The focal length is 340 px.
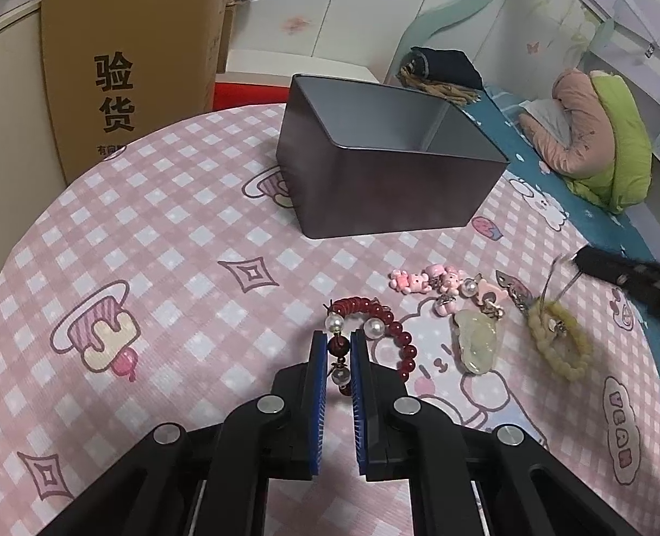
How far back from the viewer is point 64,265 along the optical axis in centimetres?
14.9

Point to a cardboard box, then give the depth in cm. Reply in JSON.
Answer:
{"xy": [133, 56], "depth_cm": 55.7}

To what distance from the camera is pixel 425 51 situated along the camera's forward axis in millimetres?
1196

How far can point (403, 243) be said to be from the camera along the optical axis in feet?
0.75

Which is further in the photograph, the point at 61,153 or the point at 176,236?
the point at 61,153

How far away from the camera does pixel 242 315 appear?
166 mm

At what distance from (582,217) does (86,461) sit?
4.793ft

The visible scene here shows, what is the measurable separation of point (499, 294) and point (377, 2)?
1479mm

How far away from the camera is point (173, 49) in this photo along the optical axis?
0.58m

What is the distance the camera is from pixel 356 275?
0.659 ft

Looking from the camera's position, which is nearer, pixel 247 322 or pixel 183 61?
pixel 247 322

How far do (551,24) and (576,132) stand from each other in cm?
74.7

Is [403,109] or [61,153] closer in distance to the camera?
[403,109]

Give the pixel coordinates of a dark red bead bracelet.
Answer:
[387, 318]

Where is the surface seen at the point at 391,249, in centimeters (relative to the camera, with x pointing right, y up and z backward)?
(4.1, 1.2, -22.2)

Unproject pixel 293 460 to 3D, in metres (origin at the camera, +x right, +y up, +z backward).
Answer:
(-0.009, -0.045, -0.069)

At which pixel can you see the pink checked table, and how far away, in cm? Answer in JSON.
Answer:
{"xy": [150, 229], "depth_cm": 18.1}

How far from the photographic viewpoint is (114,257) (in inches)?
6.44

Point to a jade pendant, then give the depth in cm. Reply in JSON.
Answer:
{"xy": [476, 341], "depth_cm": 18.2}

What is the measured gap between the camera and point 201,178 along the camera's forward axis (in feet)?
0.71

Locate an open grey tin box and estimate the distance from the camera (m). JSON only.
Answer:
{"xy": [383, 164], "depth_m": 0.174}

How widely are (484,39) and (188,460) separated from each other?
1.88 meters
